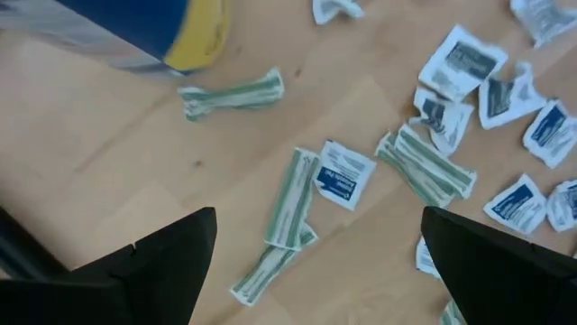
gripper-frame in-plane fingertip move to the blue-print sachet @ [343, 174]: 0.035 metres to the right and 0.038 metres down.
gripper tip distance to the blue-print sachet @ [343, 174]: 0.147 metres.
